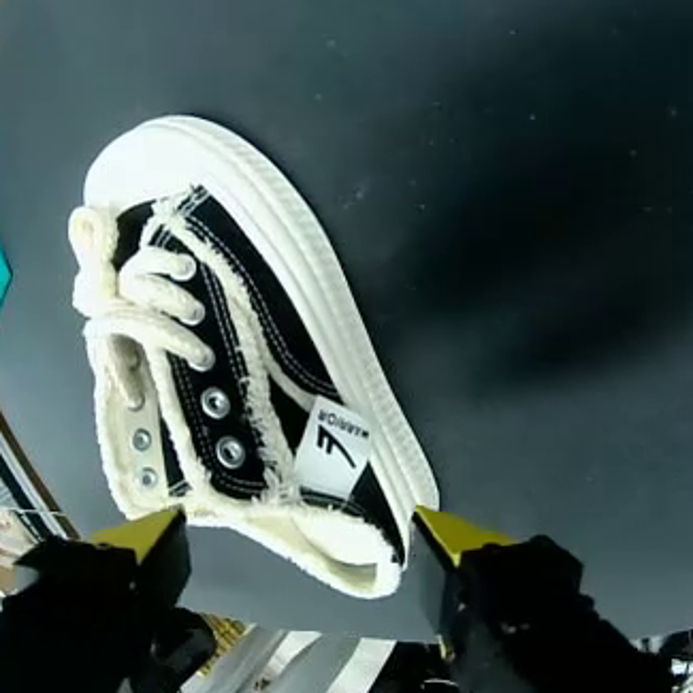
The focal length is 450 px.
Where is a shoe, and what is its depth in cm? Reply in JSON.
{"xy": [250, 414], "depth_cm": 16.2}
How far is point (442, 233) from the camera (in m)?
0.166
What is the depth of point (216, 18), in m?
0.177
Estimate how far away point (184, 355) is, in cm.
15.5
